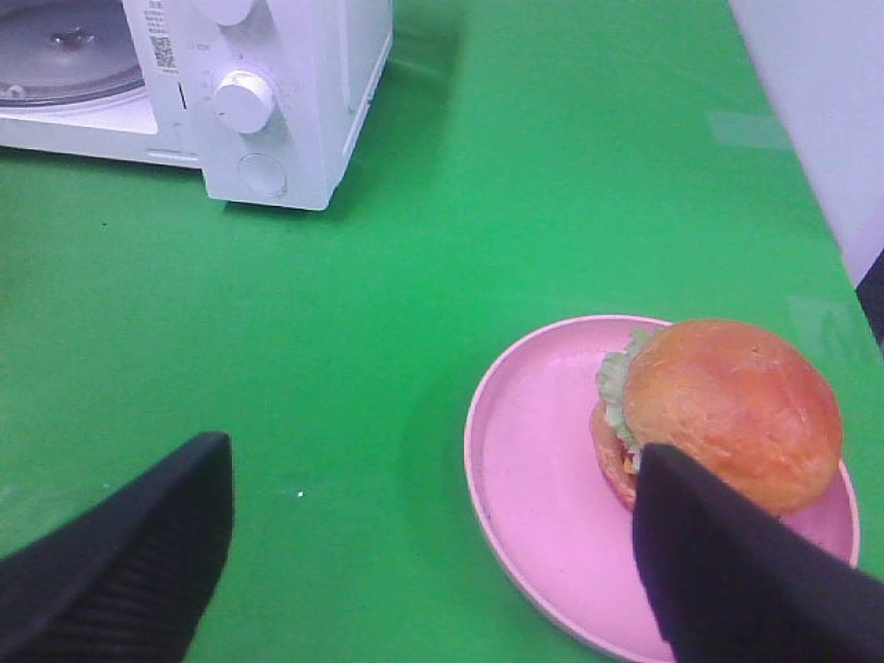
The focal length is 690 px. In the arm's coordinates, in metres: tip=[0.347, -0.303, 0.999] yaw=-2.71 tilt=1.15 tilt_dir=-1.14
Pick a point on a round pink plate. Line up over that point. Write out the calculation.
Round pink plate: pixel (532, 471)
Spot straight below the gripper: below the picture
Offset right in the picture ≈ 0.054 m
Offset up in the picture ≈ 0.144 m
Picture right, in the arm's axes = (cos(yaw), sin(yaw)) = (cos(-2.71), sin(-2.71)) = (-0.908, -0.418)
Picture up, in the arm's axes = (-sin(yaw), cos(yaw)) = (0.418, -0.908)
Move = offset right * picture right + offset up * picture up = 0.054 * (-0.908, -0.418) + 0.144 * (0.418, -0.908) = (0.011, -0.153) m
New position = tip + move = (0.347, -0.303) + (0.011, -0.153) = (0.358, -0.456) m
Length of the move = sqrt(0.011^2 + (-0.153)^2) = 0.153 m
Lined up before moving (within 0.02 m)? 0.153 >= 0.02, so no
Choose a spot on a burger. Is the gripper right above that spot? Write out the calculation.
Burger: pixel (725, 416)
Spot straight below the gripper: below the picture
Offset right in the picture ≈ 0.129 m
Offset up in the picture ≈ 0.121 m
Picture right, in the arm's axes = (cos(yaw), sin(yaw)) = (cos(-2.71), sin(-2.71)) = (-0.908, -0.418)
Picture up, in the arm's axes = (-sin(yaw), cos(yaw)) = (0.418, -0.908)
Move = offset right * picture right + offset up * picture up = 0.129 * (-0.908, -0.418) + 0.121 * (0.418, -0.908) = (-0.067, -0.164) m
New position = tip + move = (0.347, -0.303) + (-0.067, -0.164) = (0.280, -0.467) m
Length of the move = sqrt((-0.067)^2 + (-0.164)^2) = 0.177 m
Lined up (within 0.02 m)? 0.177 >= 0.02, so no
